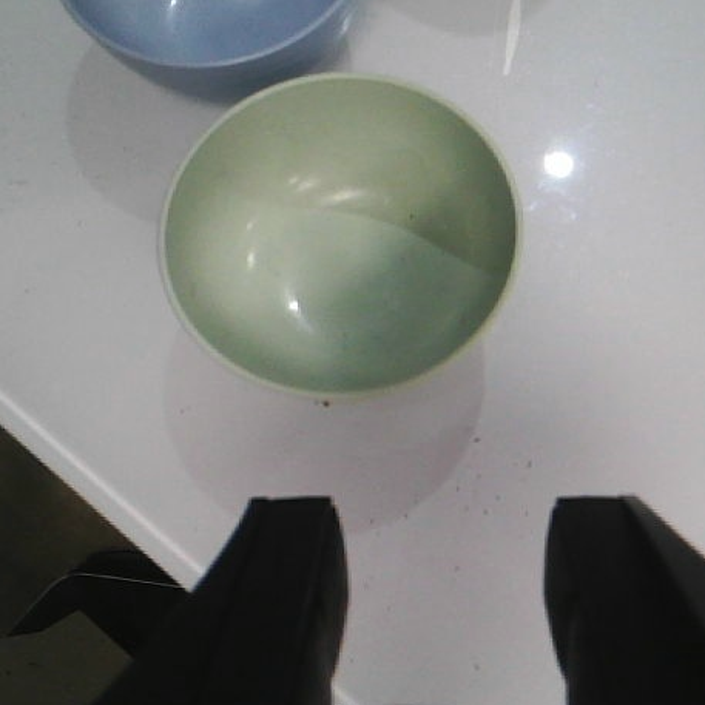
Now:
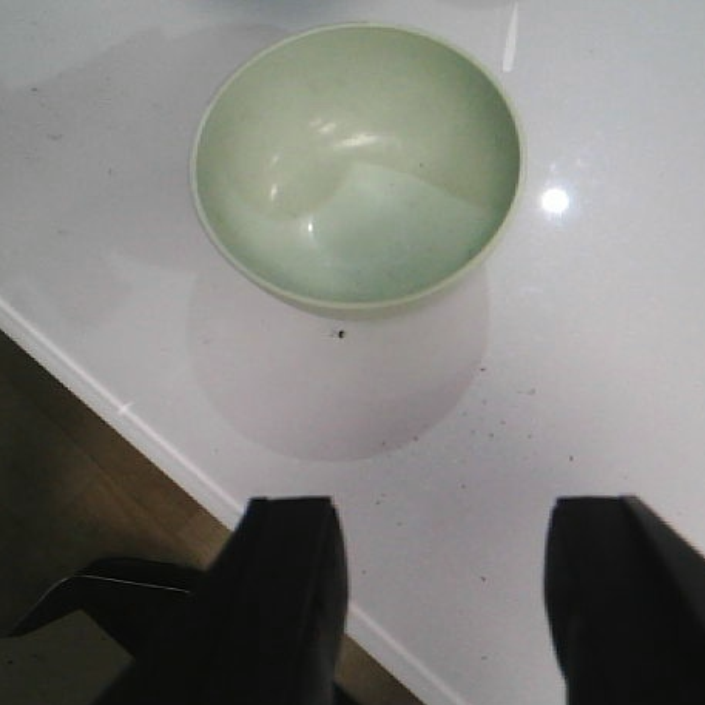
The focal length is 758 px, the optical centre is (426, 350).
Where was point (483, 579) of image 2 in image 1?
[477, 669]
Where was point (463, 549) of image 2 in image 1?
[456, 638]
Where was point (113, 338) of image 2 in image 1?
[85, 408]
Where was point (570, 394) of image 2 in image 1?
[568, 466]
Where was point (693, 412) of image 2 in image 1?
[699, 485]
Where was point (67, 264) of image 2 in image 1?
[35, 326]
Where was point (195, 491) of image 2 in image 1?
[174, 574]
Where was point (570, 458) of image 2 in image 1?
hidden
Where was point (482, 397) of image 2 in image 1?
[476, 469]
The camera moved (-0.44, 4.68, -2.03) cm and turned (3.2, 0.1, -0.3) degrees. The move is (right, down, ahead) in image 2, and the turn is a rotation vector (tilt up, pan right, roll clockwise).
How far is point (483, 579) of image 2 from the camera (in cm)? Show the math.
Same point in image 1: (477, 669)
Lens distortion: small
Without the rotation = (477, 669) rotated by (-3.2, -0.1, 0.3) degrees = (475, 720)
Parallax in y = 720 - 579 = 141 px
Pixels from centre = 720 - 350 = 370 px
Depth = (focal length · move down - pixels from centre · move ahead) / parallax = (758 · 4.68 - 370 · (-2.03)) / 141 = (3547.44 - (-751.1)) / 141 = 4298.54 / 141 = 30.5 cm
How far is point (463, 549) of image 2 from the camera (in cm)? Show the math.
Same point in image 1: (456, 638)
Lens distortion: small
Without the rotation = (456, 638) rotated by (-3.2, -0.1, 0.3) degrees = (454, 688)
Parallax in y = 688 - 549 = 139 px
Pixels from centre = 688 - 350 = 338 px
Depth = (focal length · move down - pixels from centre · move ahead) / parallax = (758 · 4.68 - 338 · (-2.03)) / 139 = (3547.44 - (-686.14)) / 139 = 4233.58 / 139 = 30.5 cm
